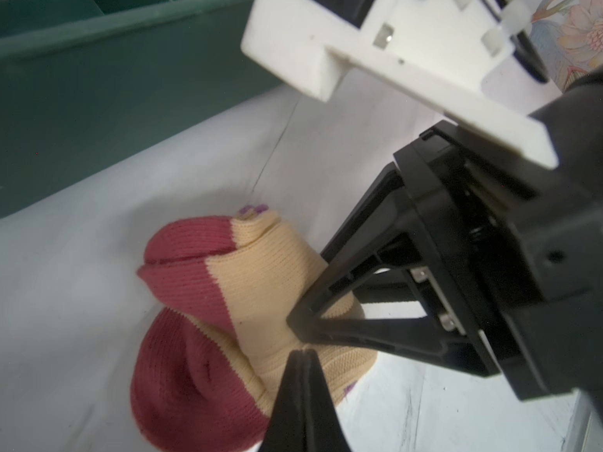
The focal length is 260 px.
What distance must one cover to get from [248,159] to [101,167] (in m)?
0.077

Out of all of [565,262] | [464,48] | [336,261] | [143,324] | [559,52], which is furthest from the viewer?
[559,52]

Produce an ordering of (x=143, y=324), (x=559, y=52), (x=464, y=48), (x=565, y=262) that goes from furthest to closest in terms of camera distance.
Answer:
(x=559, y=52)
(x=143, y=324)
(x=464, y=48)
(x=565, y=262)

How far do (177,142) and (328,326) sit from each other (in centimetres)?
12.9

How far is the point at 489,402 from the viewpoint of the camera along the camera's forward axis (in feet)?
0.633

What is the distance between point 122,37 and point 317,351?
133 millimetres

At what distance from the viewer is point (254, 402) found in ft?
0.402

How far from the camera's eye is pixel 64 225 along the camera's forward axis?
12.5 cm

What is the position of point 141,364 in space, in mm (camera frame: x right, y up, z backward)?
(-70, -56, -116)

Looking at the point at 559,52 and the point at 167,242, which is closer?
the point at 167,242

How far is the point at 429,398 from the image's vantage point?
17.5cm

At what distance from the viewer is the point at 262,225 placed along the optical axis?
112 millimetres

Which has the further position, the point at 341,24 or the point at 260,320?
the point at 260,320

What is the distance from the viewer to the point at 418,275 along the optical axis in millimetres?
91

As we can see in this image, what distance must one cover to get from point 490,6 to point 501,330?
0.297 feet

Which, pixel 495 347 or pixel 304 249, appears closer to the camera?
pixel 495 347

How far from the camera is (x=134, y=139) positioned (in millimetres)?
128

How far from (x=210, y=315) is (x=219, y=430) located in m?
0.051

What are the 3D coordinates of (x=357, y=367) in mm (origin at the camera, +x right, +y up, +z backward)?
(26, -61, -123)

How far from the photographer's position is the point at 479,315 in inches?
3.15

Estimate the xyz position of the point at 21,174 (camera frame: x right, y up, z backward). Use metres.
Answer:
(-0.105, 0.018, -0.098)

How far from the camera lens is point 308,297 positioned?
11.4 cm

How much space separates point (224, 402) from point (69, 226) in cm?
10.6
